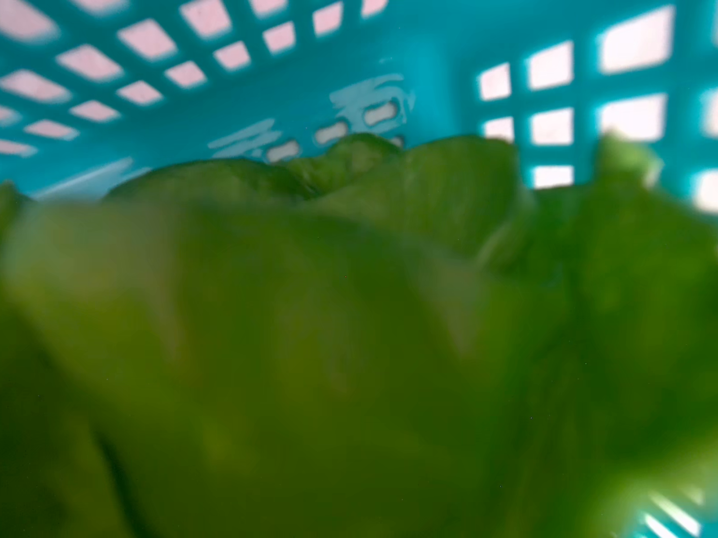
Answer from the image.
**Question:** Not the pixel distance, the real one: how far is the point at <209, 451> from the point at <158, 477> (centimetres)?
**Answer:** 1.2 cm

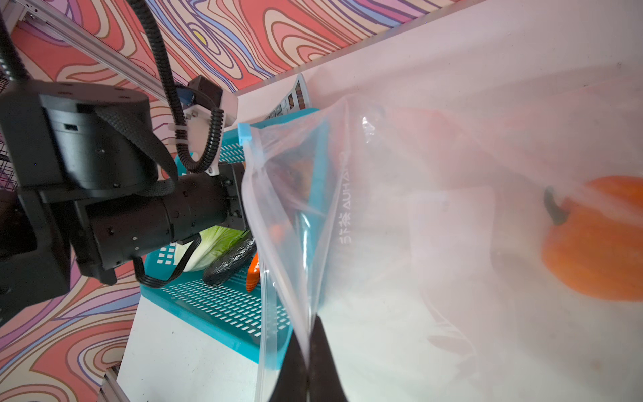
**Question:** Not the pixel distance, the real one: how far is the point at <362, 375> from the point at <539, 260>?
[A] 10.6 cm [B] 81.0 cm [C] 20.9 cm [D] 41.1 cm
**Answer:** C

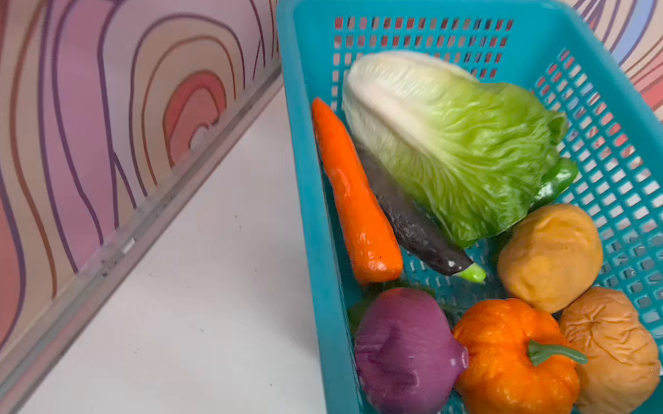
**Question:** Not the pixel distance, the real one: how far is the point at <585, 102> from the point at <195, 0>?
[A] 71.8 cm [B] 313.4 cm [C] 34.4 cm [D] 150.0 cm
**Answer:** C

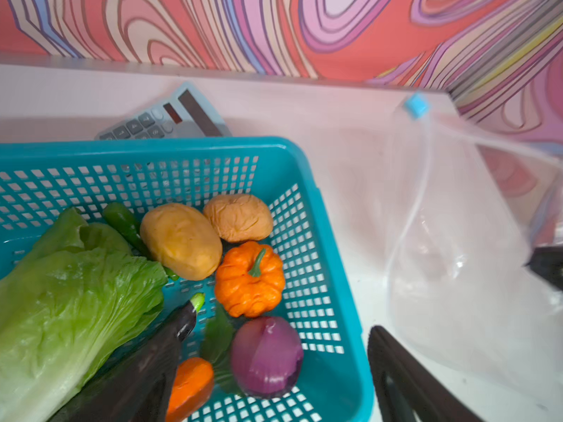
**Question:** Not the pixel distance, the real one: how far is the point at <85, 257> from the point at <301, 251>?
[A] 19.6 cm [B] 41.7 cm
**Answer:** A

